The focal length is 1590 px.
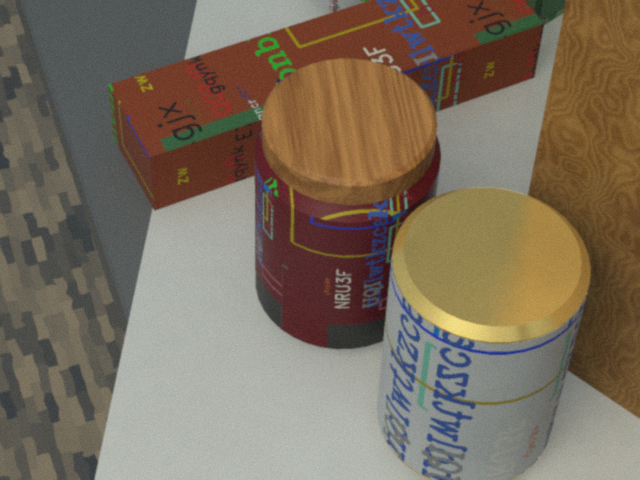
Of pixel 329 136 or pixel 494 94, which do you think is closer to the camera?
pixel 329 136

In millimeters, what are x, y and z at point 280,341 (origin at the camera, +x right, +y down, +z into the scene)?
(-17, 44, 698)

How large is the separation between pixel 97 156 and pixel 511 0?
217 millimetres

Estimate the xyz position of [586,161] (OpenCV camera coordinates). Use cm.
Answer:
(10.1, -3.0, 60.1)

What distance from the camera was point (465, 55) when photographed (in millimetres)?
766

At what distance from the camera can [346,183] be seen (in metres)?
0.611

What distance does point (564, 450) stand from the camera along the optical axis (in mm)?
667

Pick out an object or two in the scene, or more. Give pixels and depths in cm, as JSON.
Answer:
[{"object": "jar", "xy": [338, 195], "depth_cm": 61.6}, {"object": "box", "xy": [227, 89], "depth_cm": 74.1}]

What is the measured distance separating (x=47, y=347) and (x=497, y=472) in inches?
42.96

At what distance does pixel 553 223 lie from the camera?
0.601 m

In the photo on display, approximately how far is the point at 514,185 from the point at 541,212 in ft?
0.513

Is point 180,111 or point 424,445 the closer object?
point 424,445

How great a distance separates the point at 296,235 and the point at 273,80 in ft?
0.427

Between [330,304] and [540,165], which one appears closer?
[540,165]

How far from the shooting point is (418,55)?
759mm

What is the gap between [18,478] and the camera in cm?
157.3

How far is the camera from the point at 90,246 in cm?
176.1

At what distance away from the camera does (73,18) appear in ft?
2.712
